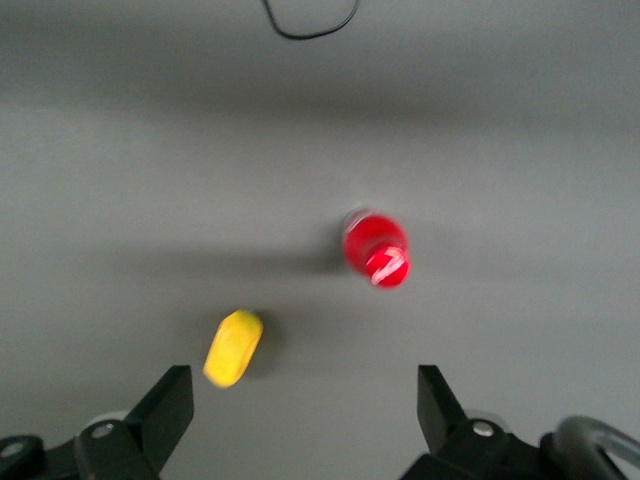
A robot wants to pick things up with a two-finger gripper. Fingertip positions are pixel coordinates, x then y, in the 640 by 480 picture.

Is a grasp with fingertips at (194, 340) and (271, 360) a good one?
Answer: Yes

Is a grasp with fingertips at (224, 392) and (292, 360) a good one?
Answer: No

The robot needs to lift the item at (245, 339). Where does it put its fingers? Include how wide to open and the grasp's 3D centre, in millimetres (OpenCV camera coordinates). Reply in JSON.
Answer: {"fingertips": [[209, 332], [262, 354]], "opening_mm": 62, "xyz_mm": [-95, 111, 415]}

